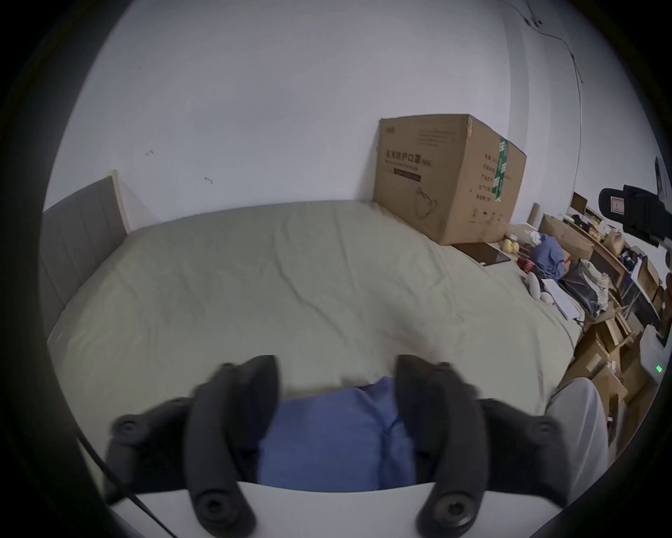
In this picture, how far from the camera is the spot at (367, 405)? No need to be exact. Spell it out. Two hundred seventeen millimetres.
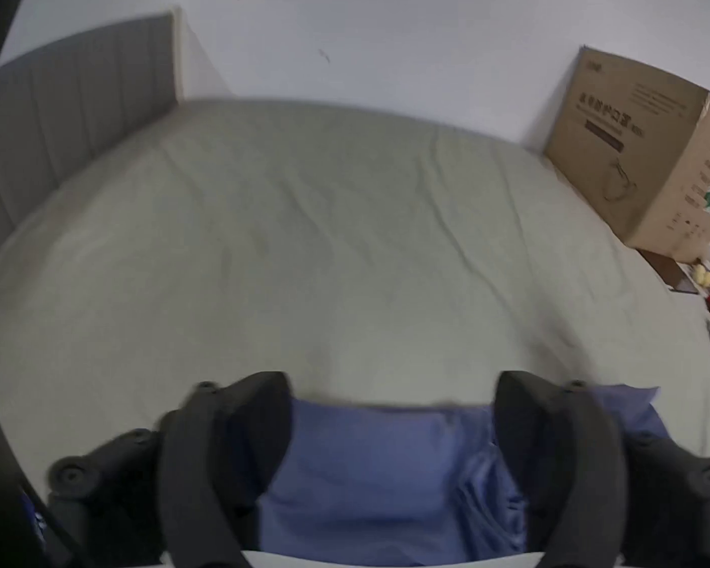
In this picture, how far from the camera is the spot at (353, 466)? No need to be exact. Spell it out. Two hundred twenty millimetres.
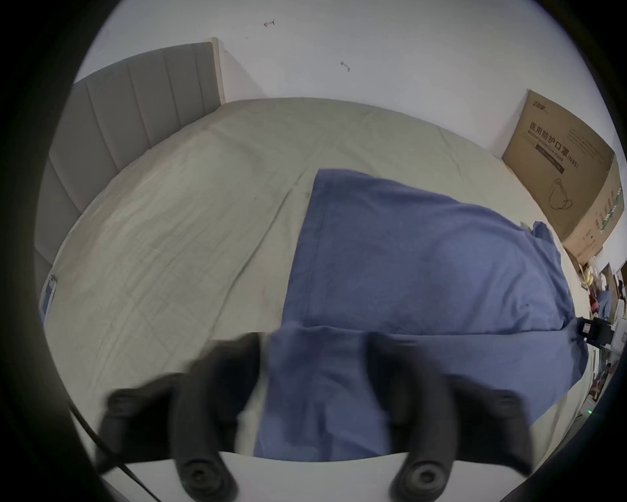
In this picture, how far from the camera is the spot at (414, 204)? No need to be exact. Spell it out. Two hundred thirteen millimetres.
